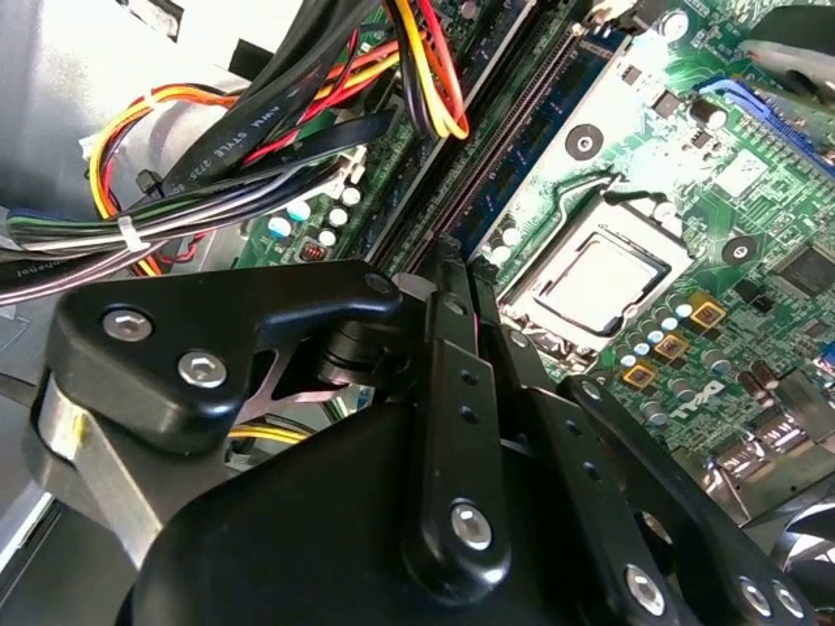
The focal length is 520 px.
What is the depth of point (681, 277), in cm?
19.1
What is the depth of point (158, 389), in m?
0.066
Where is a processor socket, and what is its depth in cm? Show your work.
Position in the image: (604, 268)
Edge pixels: (543, 329), (653, 220)
Span in the image = √((653 − 543)² + (329 − 220)²) = 155 px
Actual span ≈ 5.5 cm
Depth = focal length × actual span / span in the image = 520 × 5.5 / 155 = 18.5 cm
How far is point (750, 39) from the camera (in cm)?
12.3
